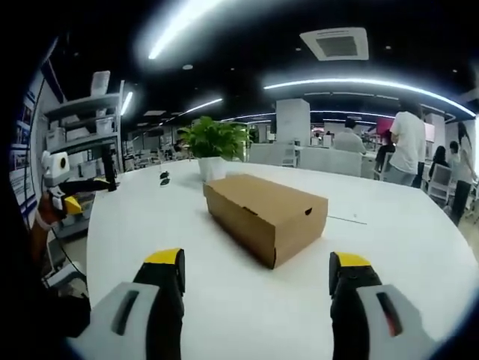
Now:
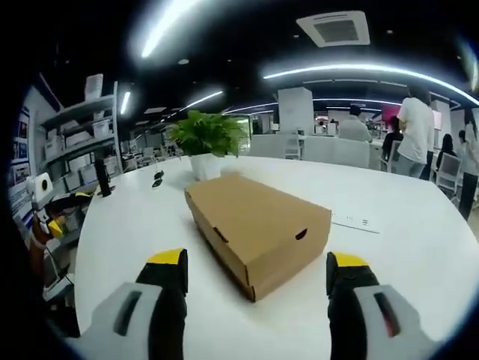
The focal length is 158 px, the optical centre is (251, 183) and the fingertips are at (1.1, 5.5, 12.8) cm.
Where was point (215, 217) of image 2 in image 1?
[240, 201]
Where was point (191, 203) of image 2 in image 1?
[213, 194]
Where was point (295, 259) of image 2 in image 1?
[302, 234]
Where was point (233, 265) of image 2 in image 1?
[256, 236]
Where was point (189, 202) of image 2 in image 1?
[209, 194]
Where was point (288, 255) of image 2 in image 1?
[299, 227]
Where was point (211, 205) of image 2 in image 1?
[234, 194]
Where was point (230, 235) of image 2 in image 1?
[256, 211]
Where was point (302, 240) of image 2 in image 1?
[309, 216]
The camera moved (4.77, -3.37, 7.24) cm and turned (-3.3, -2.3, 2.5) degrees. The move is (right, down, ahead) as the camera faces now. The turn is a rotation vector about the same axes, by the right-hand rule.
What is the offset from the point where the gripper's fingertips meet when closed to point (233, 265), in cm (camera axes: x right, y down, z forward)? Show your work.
Same point in image 1: (256, 236)
Lens distortion: too large to triangulate
Depth ≈ 18.0 cm
Right of the camera ≈ -2.3 cm
Down from the camera ≈ 10.5 cm
Offset = (right, down, depth) − fingertips = (-2.3, 10.5, 18.0) − (1.1, 5.5, 12.8) = (-3.4, 5.0, 5.2) cm
Would closing now pinch that exact spot? no
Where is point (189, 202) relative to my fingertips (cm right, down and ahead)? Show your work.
Same point in image 1: (209, 194)
Lens distortion: too large to triangulate
Depth ≈ 34.0 cm
Right of the camera ≈ -14.1 cm
Down from the camera ≈ 4.4 cm
Offset = (right, down, depth) − fingertips = (-14.1, 4.4, 34.0) − (1.1, 5.5, 12.8) = (-15.2, -1.1, 21.2) cm
Would closing now pinch that exact spot? no
